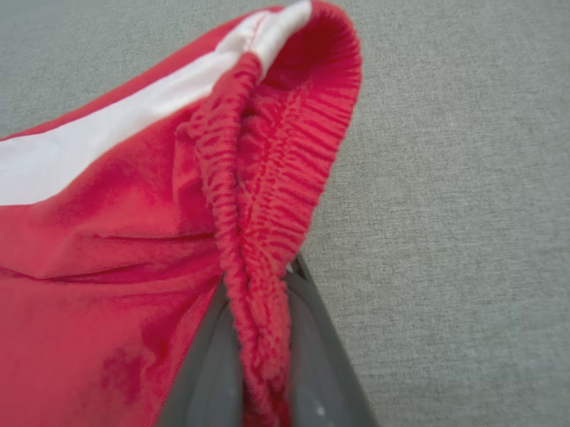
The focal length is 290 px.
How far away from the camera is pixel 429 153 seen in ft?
0.509

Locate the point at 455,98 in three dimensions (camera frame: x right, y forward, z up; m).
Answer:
(0.092, 0.166, 0.062)

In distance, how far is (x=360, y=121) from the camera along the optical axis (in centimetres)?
16.3

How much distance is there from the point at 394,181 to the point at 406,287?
51 millimetres

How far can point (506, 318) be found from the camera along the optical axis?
12.9 centimetres

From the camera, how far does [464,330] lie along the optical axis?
0.421 ft

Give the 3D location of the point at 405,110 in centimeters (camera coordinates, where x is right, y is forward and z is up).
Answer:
(6.4, 16.5, 5.6)

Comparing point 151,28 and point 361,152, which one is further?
point 151,28

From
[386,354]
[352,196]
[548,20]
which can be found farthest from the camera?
[548,20]

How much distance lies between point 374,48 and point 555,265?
0.479 ft

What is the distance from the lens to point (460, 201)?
0.479 ft

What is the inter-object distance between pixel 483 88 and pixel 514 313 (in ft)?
0.387

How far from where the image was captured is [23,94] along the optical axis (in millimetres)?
188

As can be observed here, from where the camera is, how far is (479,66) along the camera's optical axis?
6.87 inches

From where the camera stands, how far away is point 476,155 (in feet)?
0.505

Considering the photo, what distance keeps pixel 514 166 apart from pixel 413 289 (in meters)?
0.081

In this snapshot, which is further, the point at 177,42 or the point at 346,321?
the point at 177,42

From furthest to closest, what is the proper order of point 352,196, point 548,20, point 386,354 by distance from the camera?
1. point 548,20
2. point 352,196
3. point 386,354

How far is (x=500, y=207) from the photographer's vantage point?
14.5 cm

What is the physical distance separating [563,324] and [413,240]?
0.218ft

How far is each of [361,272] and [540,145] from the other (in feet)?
0.369

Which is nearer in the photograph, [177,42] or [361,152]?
[361,152]

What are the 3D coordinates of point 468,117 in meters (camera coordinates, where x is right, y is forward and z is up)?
(0.096, 0.162, 0.050)
